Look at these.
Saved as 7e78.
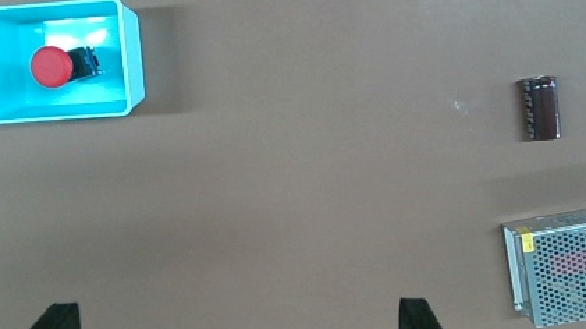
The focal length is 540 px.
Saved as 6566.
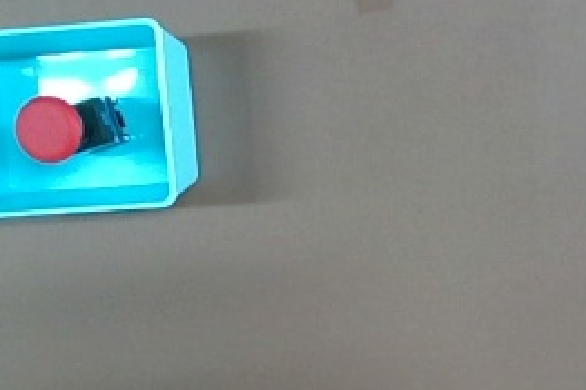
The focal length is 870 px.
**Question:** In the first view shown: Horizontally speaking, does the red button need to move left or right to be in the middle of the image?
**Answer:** right

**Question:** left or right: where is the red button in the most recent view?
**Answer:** left

